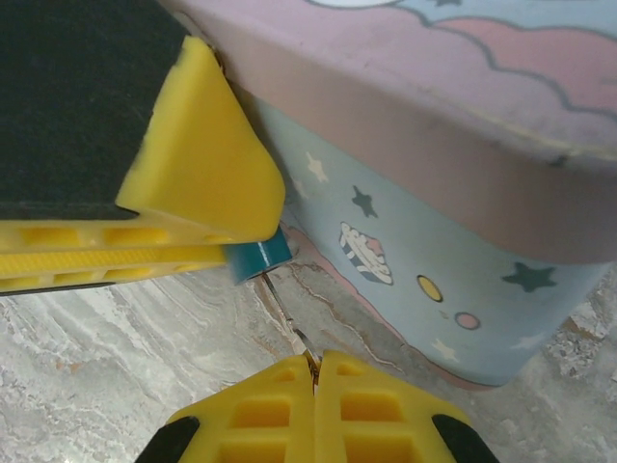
Operator: I'm wondering how far the padlock at pixel (258, 258) is from the key at pixel (286, 313). Report lengths in meters. Number only.
Robot: 0.07
Operator: I'm wondering how far the point at (231, 394) is from the point at (66, 323). Report lengths in meters. Number only.
Robot: 0.13
Operator: I'm wondering how far the point at (262, 119) is from the point at (593, 226). Report lengths in meters. Number only.
Robot: 0.06
